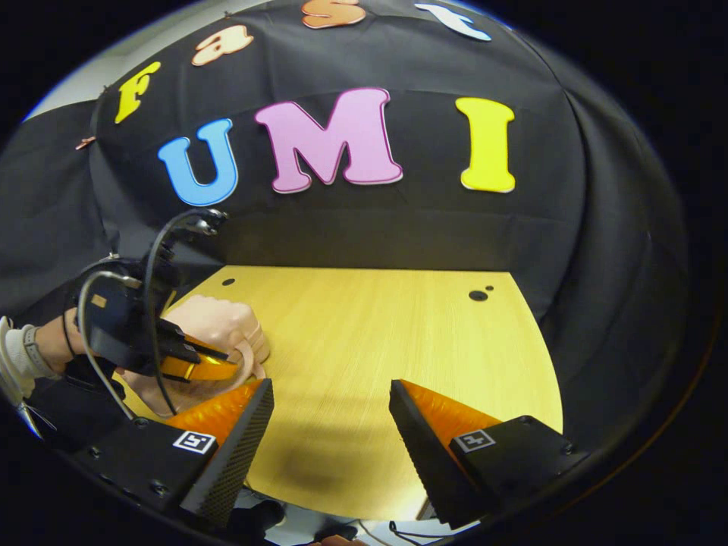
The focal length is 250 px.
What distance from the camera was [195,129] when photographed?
49.4 cm

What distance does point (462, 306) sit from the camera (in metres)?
0.599

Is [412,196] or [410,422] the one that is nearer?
[410,422]

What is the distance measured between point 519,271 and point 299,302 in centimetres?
72.6

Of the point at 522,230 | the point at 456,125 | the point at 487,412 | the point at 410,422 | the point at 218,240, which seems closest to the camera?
the point at 410,422

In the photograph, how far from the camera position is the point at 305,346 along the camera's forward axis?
521mm

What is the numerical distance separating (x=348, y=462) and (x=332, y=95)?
2.842ft

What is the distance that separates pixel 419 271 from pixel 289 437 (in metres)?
0.640

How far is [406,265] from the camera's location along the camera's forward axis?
0.767 metres

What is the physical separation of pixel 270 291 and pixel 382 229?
41.6 centimetres

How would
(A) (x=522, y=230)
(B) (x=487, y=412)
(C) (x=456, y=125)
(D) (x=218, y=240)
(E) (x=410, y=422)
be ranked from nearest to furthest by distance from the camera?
(E) (x=410, y=422) → (B) (x=487, y=412) → (C) (x=456, y=125) → (A) (x=522, y=230) → (D) (x=218, y=240)

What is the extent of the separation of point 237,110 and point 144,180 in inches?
20.42

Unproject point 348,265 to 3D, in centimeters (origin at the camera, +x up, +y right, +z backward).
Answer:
(3.0, -5.1, -80.0)

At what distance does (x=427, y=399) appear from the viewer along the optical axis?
11.8cm

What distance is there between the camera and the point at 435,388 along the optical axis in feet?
1.288

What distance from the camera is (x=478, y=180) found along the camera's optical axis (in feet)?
1.836

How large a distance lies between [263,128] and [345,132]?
235mm

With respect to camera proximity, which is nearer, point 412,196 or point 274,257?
point 412,196

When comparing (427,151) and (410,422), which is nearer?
(410,422)

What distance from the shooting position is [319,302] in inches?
26.30

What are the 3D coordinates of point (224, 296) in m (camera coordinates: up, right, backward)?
(-0.092, -0.471, -0.728)

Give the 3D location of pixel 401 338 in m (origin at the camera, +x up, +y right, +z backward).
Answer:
(-0.164, 0.087, -0.521)

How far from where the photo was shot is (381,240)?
2.366ft
